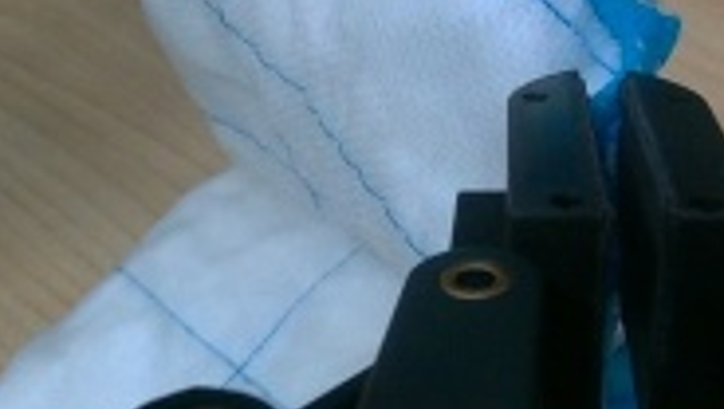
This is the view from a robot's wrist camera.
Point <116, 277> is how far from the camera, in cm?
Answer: 22.8 cm
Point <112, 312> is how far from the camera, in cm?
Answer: 22.0 cm
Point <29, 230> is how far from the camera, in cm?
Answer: 25.6 cm
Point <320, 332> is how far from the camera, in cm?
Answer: 20.3 cm
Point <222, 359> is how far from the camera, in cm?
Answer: 20.6 cm
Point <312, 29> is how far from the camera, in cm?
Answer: 14.6 cm
